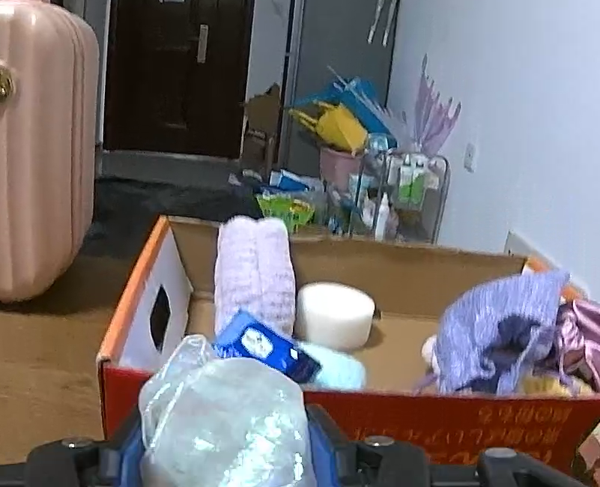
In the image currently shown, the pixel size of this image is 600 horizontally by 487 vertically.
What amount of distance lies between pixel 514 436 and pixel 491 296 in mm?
83

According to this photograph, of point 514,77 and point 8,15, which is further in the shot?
point 514,77

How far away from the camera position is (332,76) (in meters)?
2.867

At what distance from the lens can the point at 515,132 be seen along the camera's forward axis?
1509 millimetres

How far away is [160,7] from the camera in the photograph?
4.245m

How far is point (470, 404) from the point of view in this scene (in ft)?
0.828

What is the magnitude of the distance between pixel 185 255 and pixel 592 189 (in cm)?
102.1

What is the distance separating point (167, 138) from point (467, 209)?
338.3cm

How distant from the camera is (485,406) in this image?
25.4cm

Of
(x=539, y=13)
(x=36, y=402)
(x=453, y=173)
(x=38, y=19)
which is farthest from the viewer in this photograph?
(x=453, y=173)

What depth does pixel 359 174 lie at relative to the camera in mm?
2331

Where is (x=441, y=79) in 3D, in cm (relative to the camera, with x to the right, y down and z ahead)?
(57.5, -65.3, 213.3)

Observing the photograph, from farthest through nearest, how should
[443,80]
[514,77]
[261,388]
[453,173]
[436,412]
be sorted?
[443,80] → [453,173] → [514,77] → [436,412] → [261,388]

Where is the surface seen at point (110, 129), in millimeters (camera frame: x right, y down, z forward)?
(-1605, -995, 4565)

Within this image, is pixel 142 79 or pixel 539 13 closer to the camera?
pixel 539 13

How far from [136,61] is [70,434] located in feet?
15.004

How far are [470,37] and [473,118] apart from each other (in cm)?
31.3

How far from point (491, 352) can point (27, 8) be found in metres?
0.359

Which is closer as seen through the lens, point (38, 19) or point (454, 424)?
point (454, 424)

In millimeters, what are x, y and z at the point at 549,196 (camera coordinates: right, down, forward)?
(630, -124, 1312)

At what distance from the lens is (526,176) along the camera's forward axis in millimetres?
1438

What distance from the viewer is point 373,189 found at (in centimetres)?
213.3

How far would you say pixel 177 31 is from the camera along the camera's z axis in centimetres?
433.1
